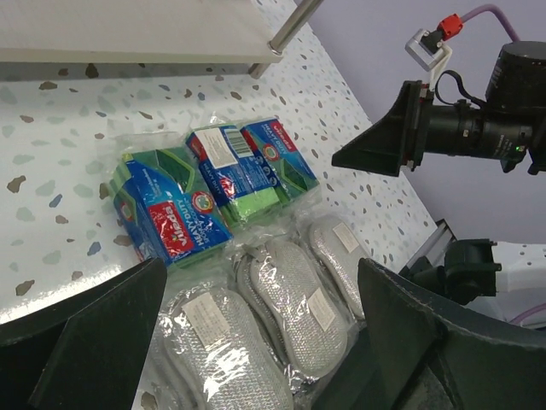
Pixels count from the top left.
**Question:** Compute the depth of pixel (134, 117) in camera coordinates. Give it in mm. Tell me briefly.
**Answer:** Relative to the camera, pixel (134, 117) sits at a depth of 409 millimetres.

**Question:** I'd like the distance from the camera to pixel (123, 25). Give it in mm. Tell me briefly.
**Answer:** Pixel (123, 25) appears at a camera distance of 375 millimetres.

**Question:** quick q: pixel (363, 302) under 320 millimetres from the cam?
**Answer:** Yep.

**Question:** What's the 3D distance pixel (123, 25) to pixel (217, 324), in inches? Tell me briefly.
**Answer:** From pixel (123, 25) to pixel (217, 324) it is 14 inches.

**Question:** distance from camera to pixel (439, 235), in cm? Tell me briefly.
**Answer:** The range from the camera to pixel (439, 235) is 78 centimetres.

